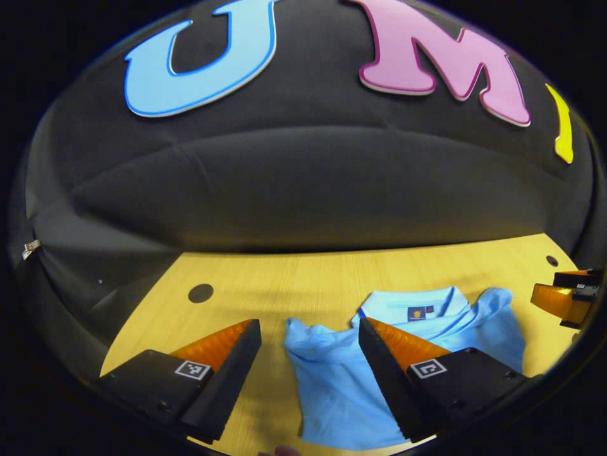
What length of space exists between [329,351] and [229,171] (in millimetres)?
319

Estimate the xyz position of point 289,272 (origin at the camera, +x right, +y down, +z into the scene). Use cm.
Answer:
(-2.6, 9.3, 37.0)

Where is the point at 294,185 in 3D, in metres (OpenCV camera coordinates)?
(-0.013, -0.074, 0.307)

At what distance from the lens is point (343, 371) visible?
0.579 ft

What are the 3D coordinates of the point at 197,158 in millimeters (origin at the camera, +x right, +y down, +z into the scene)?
(-166, -123, 269)

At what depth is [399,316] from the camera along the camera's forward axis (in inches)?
9.81

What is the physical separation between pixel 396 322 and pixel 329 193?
0.247 m

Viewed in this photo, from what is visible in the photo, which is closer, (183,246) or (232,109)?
(232,109)

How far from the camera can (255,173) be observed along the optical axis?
0.290 metres

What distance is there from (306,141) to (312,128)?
2.2 centimetres

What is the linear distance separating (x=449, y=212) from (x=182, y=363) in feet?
1.402

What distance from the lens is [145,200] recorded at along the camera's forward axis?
0.307 meters

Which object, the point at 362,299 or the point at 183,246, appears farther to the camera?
the point at 183,246

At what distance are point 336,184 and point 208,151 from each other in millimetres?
208

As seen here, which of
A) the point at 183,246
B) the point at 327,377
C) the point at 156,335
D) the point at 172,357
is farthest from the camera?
the point at 183,246

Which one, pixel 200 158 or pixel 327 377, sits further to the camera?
pixel 200 158

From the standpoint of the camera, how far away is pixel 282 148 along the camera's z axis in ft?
0.870

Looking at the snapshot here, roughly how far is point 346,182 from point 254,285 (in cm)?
25.6

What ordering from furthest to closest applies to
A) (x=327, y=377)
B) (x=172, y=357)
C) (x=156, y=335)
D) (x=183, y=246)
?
(x=183, y=246) → (x=156, y=335) → (x=327, y=377) → (x=172, y=357)

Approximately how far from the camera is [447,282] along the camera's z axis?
28.9 centimetres

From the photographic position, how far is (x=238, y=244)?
1.288 feet

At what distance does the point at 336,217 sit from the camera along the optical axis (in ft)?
1.140

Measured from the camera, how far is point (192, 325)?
0.866ft
